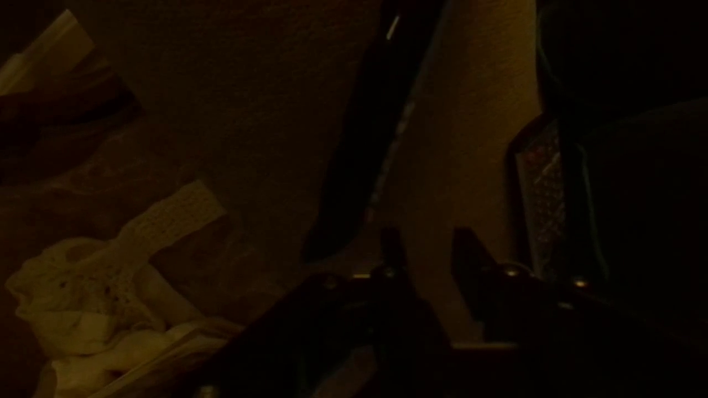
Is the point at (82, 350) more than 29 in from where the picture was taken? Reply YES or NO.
NO
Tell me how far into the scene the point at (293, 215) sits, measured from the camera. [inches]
Its depth is about 10.2 in.
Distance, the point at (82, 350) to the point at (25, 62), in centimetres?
That's roughly 50.3 cm.
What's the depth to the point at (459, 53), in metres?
Around 0.221 m.
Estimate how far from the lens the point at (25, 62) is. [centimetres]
It's roughly 62.5 cm from the lens.
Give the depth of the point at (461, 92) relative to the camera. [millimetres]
Somewhere near 235 mm.
